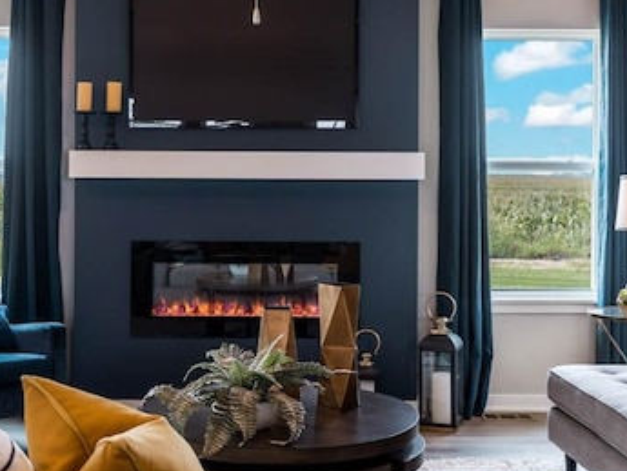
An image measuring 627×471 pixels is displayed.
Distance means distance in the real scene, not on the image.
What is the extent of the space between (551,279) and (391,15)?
69.7 inches

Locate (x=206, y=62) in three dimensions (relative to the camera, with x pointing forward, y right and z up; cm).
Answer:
(473, -58, 94)

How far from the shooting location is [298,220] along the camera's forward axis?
4825 mm

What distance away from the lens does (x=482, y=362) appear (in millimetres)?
4915

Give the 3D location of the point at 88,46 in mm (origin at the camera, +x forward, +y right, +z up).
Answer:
(4719, -1230, 1032)

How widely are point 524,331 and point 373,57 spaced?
5.82ft

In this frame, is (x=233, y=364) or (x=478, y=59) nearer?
(x=233, y=364)

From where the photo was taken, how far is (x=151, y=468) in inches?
49.3

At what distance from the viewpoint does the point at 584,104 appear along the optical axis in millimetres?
5135

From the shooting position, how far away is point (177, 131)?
4760mm

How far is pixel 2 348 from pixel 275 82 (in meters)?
1.97

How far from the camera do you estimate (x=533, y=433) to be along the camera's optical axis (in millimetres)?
4551

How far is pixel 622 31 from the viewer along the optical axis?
494 centimetres

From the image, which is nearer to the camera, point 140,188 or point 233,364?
point 233,364

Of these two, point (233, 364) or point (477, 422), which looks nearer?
point (233, 364)

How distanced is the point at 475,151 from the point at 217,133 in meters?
1.41

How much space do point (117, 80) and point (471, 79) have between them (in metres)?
1.94

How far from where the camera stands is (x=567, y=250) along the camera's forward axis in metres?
5.19

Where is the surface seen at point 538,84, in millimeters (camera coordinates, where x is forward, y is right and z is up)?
(5125, 1287, 865)

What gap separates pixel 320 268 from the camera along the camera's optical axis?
15.9ft

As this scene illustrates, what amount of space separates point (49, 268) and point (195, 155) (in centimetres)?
102
